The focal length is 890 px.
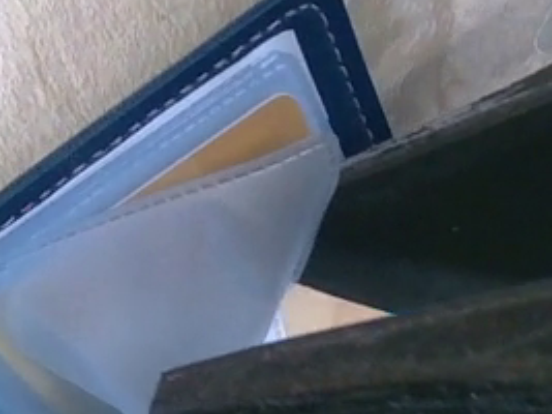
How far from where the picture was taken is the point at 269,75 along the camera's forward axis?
13.0cm

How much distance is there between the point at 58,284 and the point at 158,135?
1.02 inches

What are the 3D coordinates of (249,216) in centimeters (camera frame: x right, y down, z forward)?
(-0.4, 0.2, 13.0)

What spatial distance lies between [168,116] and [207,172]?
0.035 feet

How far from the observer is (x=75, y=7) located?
0.113 metres

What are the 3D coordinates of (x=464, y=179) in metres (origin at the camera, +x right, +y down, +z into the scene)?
(0.023, -0.003, 0.113)

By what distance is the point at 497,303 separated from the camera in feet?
0.251

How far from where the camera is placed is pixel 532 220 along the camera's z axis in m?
0.113

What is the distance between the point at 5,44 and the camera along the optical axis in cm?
11.0

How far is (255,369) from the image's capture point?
92 mm

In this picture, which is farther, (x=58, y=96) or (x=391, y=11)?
(x=391, y=11)

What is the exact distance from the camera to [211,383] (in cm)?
9.6

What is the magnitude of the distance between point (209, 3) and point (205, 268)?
0.122 feet

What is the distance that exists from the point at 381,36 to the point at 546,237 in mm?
44

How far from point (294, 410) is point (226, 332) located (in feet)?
0.165

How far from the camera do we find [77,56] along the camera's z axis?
0.380 feet

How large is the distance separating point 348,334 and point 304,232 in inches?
1.73

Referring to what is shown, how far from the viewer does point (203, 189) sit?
0.420 feet

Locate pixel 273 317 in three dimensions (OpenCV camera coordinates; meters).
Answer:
(0.000, 0.017, 0.137)
